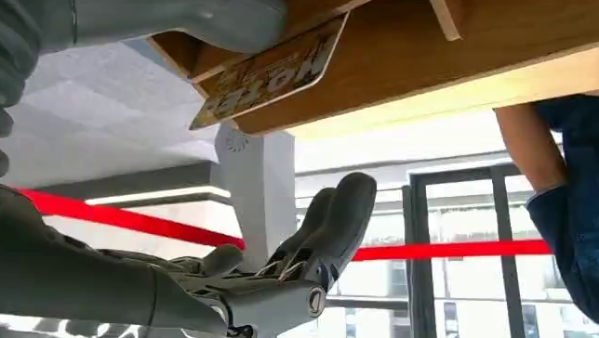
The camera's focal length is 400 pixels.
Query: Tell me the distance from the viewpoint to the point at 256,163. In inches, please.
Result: 46.6in.
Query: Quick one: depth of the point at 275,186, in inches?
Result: 47.7in.
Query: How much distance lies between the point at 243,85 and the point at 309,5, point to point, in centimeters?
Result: 3.5cm.
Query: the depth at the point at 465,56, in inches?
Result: 5.1in.
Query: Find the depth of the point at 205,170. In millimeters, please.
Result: 2750mm.
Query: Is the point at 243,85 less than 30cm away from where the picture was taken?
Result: Yes.
